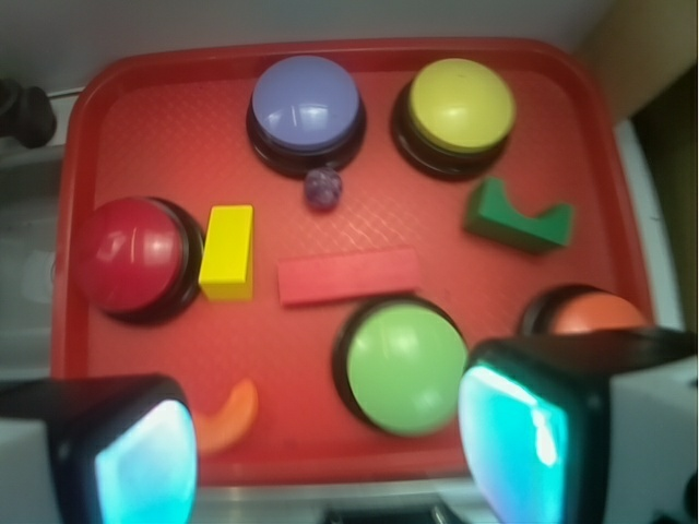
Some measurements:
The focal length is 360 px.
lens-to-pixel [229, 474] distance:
22.3 cm
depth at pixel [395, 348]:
21.4 cm
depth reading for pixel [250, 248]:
24.0 cm
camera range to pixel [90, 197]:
25.5 cm
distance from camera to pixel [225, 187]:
25.8 cm
